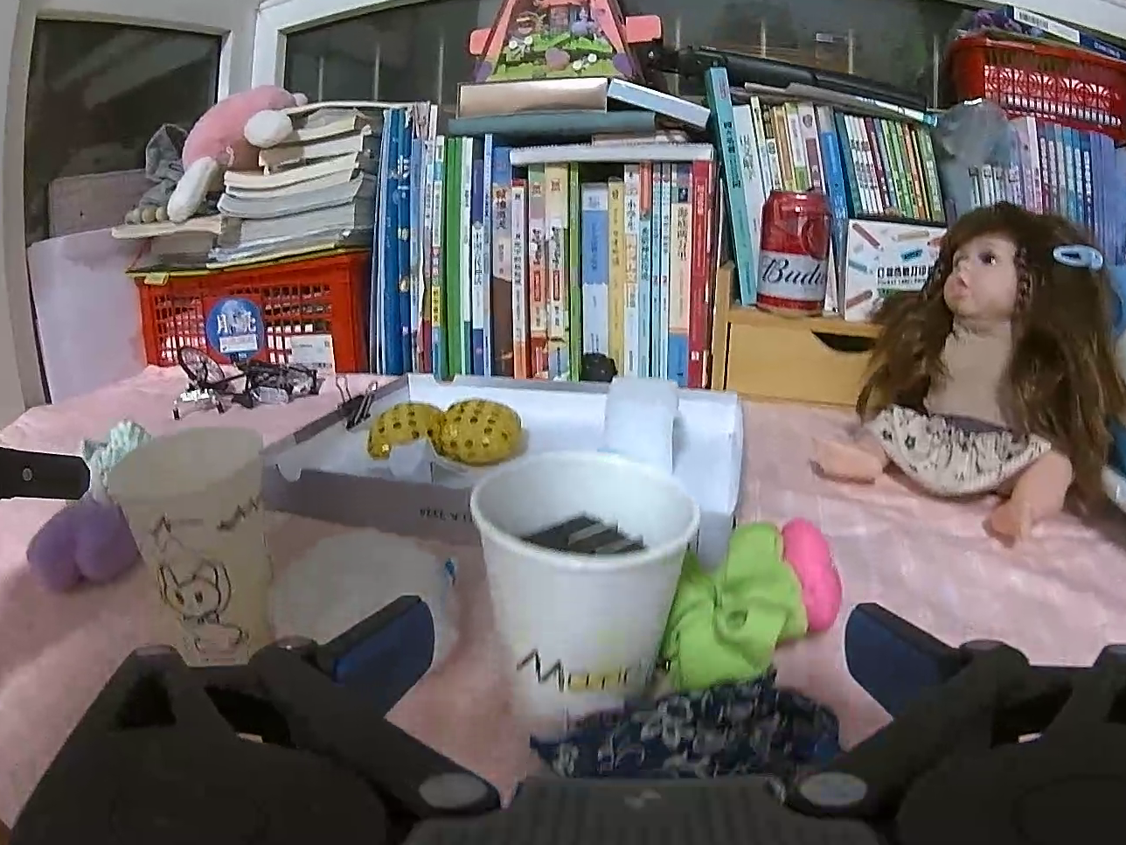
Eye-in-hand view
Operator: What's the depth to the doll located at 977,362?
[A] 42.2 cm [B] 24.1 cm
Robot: [A]
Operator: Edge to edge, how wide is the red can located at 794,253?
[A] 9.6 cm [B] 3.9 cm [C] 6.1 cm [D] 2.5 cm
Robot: [C]
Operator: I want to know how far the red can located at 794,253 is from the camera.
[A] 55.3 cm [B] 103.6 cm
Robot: [A]
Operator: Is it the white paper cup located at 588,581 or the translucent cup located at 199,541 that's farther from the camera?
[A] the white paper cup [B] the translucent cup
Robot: [B]
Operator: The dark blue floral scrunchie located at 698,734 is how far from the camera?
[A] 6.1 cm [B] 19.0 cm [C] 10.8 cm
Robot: [B]
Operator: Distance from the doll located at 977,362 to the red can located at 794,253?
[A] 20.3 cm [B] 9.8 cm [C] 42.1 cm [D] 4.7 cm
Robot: [A]
